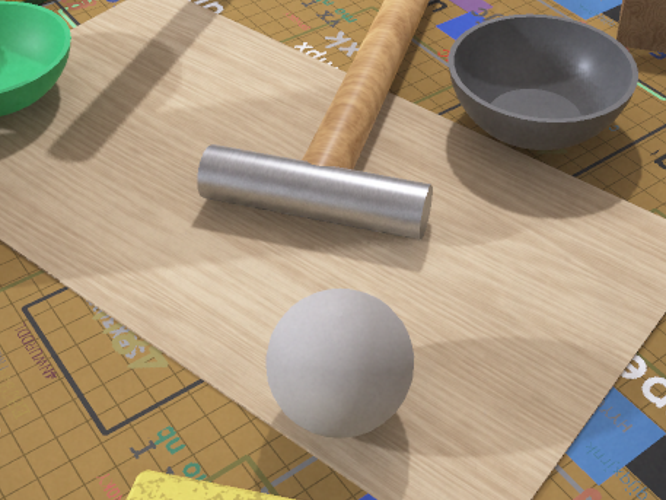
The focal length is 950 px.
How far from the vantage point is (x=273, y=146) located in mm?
503

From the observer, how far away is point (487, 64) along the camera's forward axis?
0.522 m

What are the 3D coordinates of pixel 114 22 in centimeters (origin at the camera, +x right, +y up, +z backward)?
(-13.4, 14.0, -59.2)

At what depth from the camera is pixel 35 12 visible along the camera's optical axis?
0.548m

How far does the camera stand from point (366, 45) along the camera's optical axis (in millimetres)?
526

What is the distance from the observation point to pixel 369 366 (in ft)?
1.109

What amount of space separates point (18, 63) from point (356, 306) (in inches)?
12.13

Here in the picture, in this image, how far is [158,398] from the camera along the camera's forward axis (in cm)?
39.2

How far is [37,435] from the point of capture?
0.382m

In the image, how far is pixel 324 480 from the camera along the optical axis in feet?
1.190

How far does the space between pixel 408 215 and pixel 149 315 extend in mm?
124

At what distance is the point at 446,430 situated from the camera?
0.374 m

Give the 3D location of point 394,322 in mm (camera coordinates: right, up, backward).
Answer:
(23, -27, -352)

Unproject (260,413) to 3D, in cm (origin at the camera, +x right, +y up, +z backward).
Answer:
(-2.9, -6.6, -38.4)
